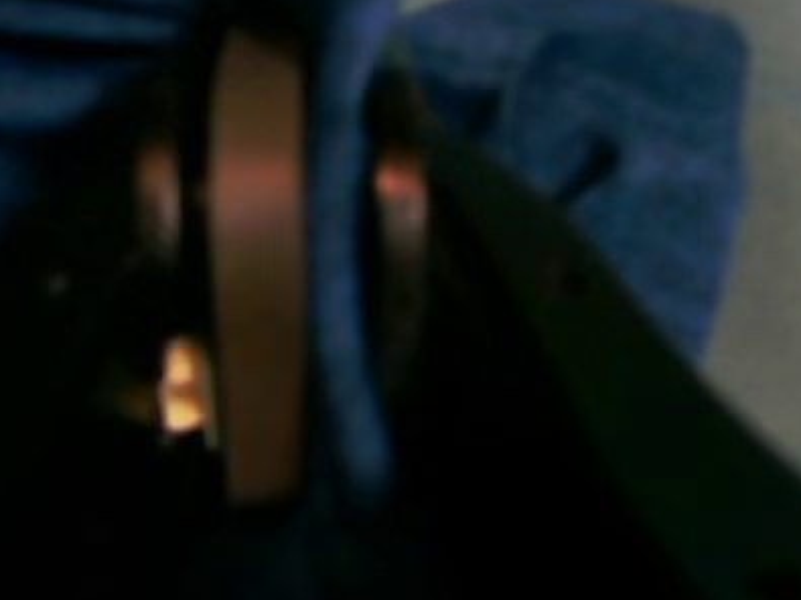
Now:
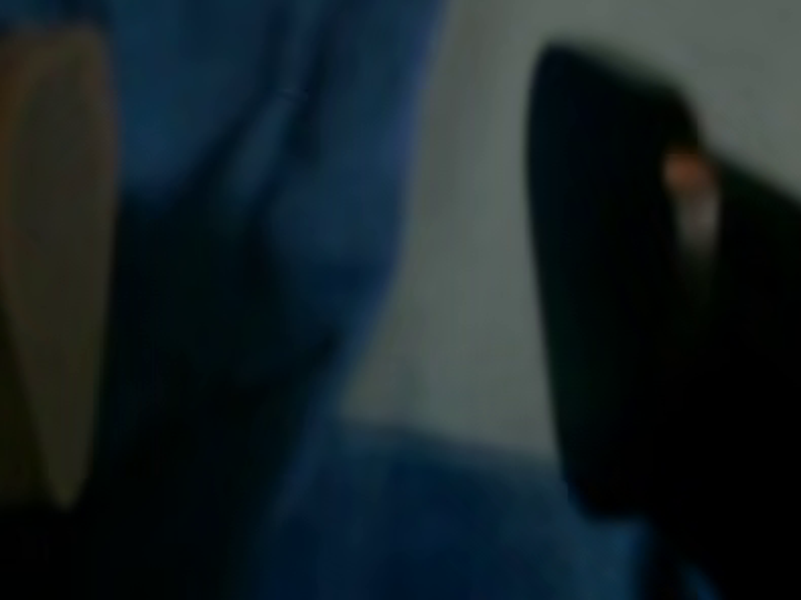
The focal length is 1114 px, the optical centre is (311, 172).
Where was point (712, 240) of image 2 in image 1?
on the gripper
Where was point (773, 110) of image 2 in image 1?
out of view
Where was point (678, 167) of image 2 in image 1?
on the gripper
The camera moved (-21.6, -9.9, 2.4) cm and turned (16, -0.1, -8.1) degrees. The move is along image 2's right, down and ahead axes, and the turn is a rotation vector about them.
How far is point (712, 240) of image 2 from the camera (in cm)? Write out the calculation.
Match in image 1: it moves with the camera, so can't triangulate
Depth: about 8.0 cm
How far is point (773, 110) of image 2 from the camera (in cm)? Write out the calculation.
Match in image 1: out of view, so can't triangulate
Depth: about 15.9 cm
